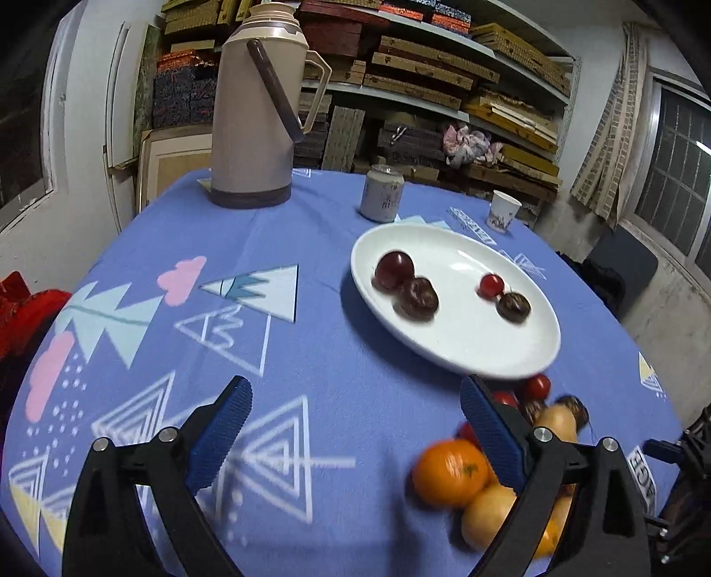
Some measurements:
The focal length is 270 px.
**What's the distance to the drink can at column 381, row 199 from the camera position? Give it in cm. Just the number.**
41.9

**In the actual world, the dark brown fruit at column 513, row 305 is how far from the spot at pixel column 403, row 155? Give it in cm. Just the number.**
128.3

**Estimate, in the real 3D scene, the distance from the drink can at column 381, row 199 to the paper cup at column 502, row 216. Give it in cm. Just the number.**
31.0

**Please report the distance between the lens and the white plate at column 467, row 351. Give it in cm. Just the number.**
24.0

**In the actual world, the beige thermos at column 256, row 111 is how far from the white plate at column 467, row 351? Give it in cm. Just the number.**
42.5

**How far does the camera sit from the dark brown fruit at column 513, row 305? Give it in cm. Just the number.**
28.1

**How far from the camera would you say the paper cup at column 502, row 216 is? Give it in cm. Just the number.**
53.0

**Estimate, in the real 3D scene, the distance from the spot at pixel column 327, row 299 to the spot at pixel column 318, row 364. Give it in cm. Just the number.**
8.0

